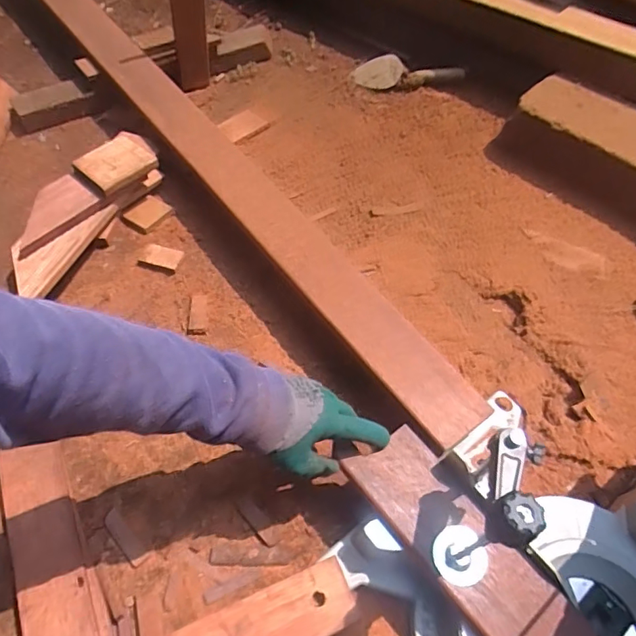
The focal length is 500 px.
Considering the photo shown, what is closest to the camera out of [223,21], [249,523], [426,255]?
[249,523]

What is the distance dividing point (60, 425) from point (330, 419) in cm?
24.9

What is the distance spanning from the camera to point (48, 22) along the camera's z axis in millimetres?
1050

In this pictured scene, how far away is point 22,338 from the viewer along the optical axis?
0.286 m

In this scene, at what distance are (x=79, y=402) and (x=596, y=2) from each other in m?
1.259

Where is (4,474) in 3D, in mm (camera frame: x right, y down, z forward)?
(-361, 180, 571)

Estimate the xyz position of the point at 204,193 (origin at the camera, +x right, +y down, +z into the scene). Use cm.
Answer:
(-20.3, -22.2, 88.4)

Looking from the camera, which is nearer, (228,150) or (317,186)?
(228,150)

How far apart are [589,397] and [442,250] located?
320mm

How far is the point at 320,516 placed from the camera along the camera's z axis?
0.591 meters

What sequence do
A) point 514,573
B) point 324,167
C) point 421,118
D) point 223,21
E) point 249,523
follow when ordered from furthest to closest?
1. point 223,21
2. point 421,118
3. point 324,167
4. point 249,523
5. point 514,573

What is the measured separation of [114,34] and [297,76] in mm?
389

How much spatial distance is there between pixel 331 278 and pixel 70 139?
2.053 feet

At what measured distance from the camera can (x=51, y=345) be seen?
0.301 metres

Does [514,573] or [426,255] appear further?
[426,255]

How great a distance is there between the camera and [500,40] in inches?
41.18

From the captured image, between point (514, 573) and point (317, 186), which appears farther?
point (317, 186)

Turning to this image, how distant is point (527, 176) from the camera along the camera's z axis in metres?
0.979

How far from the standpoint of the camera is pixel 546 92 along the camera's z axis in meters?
0.971

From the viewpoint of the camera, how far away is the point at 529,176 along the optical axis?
97.7 centimetres

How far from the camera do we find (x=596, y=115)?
0.926 meters

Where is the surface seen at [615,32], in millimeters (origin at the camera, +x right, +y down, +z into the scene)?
(573, -549, 954)

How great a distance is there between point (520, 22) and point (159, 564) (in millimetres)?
1163
